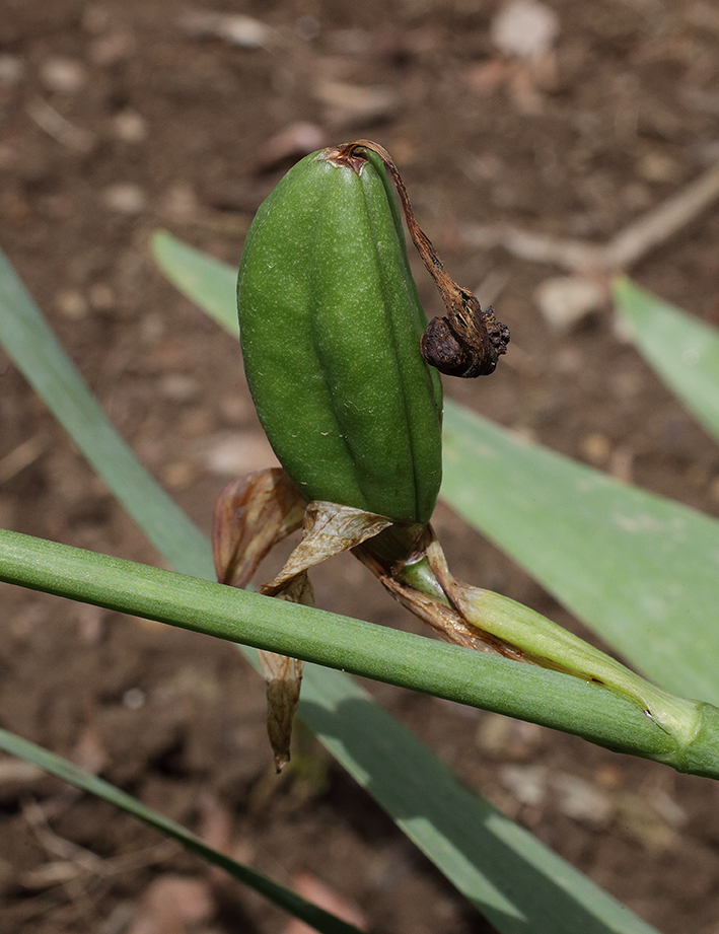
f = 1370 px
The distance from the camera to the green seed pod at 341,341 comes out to 7 in.
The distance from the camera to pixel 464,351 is 8 in.
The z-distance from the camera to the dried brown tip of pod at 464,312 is 8 in.
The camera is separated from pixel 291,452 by 8 in.
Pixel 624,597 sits 11 in from the camera.
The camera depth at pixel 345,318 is 7 in.
